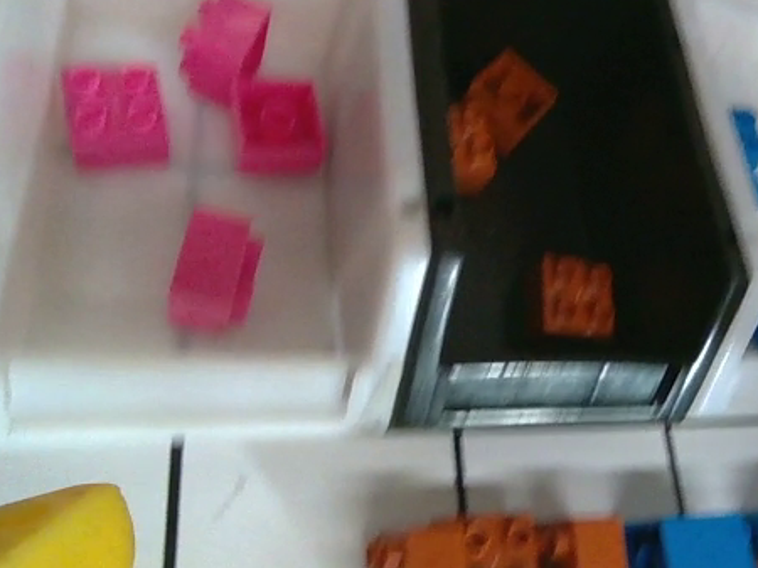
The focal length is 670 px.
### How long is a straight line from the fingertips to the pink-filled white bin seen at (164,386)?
0.121 m.

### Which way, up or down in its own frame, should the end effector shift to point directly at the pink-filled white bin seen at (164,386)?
Down.

